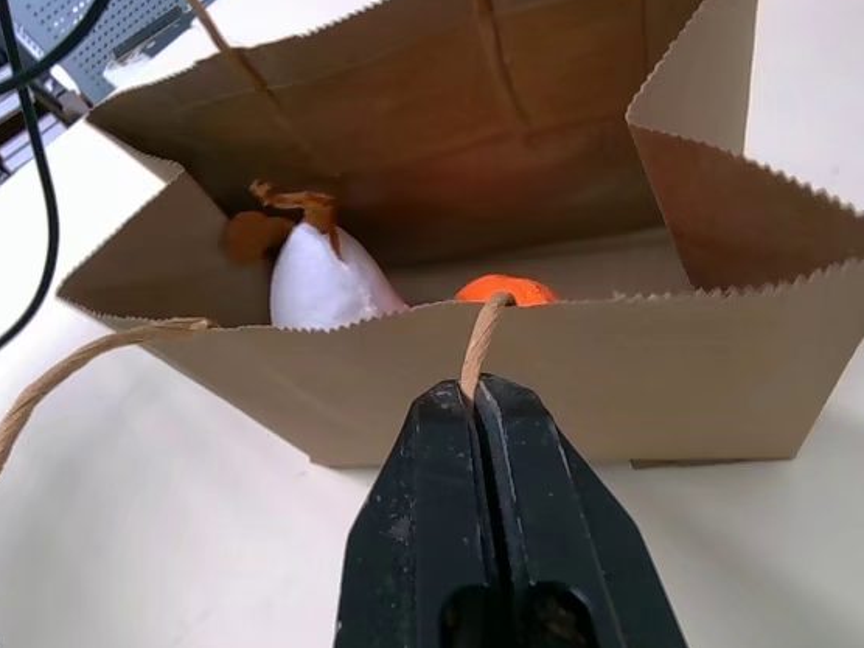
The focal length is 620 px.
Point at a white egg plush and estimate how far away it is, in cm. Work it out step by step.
Location: (320, 288)
Endpoints: (272, 275), (384, 275)
Span in the image = 384 − 272 = 112 px
Actual span ≈ 5.0 cm
Depth = focal length × actual span / span in the image = 620 × 5.0 / 112 = 27.7 cm
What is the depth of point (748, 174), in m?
0.123
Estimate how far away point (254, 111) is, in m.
0.253
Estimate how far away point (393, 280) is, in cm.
31.9
